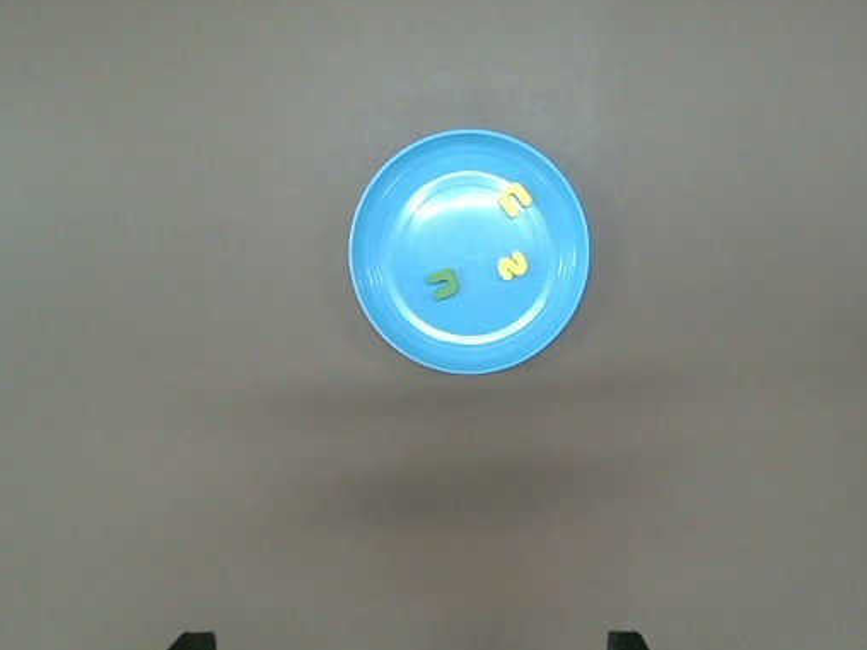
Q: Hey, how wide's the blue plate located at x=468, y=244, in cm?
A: Around 19.5 centimeters across.
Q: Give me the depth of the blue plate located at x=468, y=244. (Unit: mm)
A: It's 559 millimeters away.
